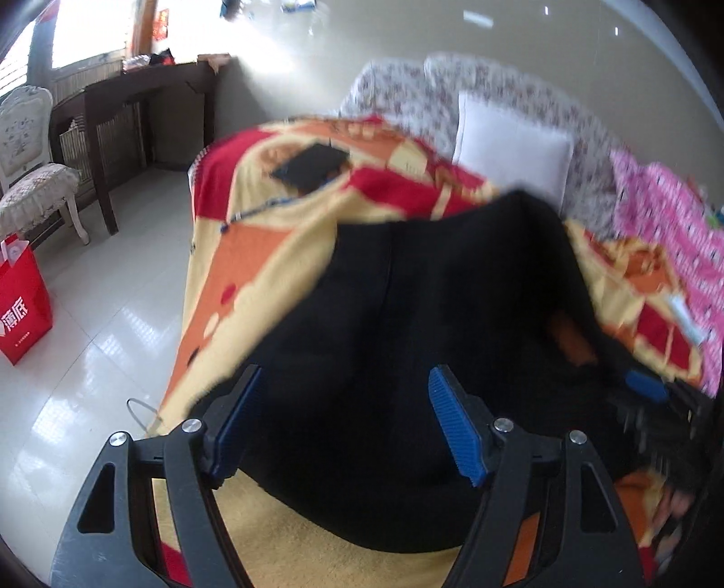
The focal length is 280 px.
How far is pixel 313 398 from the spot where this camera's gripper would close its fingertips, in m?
0.027

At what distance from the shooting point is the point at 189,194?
1364 millimetres

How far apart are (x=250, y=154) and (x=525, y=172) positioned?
2.329 ft

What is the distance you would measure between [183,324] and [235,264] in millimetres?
146

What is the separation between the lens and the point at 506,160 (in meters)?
0.627

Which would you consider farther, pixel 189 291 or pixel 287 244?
pixel 189 291

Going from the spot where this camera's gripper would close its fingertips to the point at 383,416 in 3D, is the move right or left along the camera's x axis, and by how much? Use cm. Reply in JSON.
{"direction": "right", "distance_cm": 2.0}

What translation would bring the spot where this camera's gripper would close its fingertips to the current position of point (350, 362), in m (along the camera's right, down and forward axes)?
(0.002, 0.004, 0.031)

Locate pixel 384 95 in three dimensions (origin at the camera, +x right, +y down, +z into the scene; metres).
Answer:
(0.124, -0.690, 0.771)

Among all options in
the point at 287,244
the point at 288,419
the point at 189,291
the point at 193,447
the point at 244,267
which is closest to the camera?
the point at 193,447

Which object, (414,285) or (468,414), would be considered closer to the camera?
(468,414)

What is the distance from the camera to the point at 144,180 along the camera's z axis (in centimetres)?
149.3

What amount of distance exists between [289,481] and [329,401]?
0.157 ft

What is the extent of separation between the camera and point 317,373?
15.1cm

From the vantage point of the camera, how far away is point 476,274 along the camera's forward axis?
19.7 centimetres

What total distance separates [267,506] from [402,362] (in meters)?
0.119

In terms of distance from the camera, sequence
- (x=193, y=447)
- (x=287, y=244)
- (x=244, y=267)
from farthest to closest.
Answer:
(x=244, y=267) → (x=287, y=244) → (x=193, y=447)

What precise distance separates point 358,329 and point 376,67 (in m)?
1.015

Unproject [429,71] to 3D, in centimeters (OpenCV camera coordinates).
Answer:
(28.4, -78.3, 70.7)

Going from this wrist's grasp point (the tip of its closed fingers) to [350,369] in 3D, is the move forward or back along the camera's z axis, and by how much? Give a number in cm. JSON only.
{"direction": "forward", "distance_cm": 2.8}

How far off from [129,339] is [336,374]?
2.936 feet

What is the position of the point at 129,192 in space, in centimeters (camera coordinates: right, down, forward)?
(-148.0, -70.4, 135.9)

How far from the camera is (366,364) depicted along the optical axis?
0.544 ft

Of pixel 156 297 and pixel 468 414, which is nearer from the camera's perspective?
pixel 468 414

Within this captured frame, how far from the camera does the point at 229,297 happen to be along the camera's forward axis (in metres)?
0.369

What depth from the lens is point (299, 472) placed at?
0.111 m

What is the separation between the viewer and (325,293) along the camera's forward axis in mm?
211
